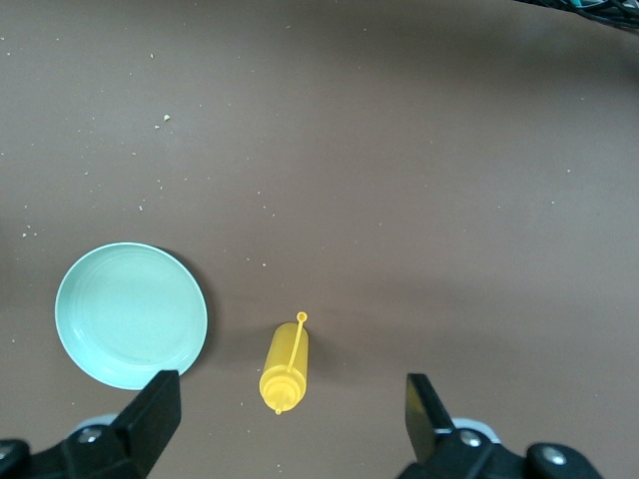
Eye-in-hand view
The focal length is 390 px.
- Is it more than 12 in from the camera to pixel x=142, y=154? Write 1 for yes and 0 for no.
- 1
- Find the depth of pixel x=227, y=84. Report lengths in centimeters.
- 49.2 cm
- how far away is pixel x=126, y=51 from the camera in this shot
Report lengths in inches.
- 19.1 in
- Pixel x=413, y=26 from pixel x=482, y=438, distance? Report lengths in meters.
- 0.509 m
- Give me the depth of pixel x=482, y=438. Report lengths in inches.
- 4.0 in
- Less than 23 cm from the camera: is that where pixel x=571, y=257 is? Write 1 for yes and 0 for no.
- 0
